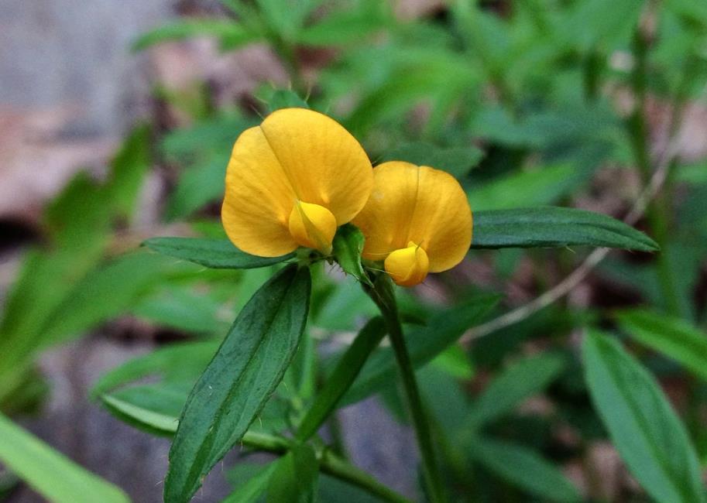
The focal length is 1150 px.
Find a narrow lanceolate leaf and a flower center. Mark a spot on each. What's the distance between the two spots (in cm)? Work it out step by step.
Narrow lanceolate leaf: at (238, 379), depth ~ 7.4 cm
Flower center: at (313, 226), depth ~ 7.4 cm
Offset across the image ~ 1.1 cm
Depth offset = 7.4 - 7.4 = 0.0 cm
Distance = sqrt(offset across the image**2 + depth offset**2) = sqrt(1.1**2 + 0.0**2) = 1.1 cm
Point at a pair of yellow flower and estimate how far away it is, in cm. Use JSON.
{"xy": [338, 192], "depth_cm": 7.4}
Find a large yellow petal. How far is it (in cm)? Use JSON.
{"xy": [291, 178], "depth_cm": 7.5}
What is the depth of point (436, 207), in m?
0.08
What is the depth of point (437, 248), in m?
0.08
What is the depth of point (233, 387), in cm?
7.4
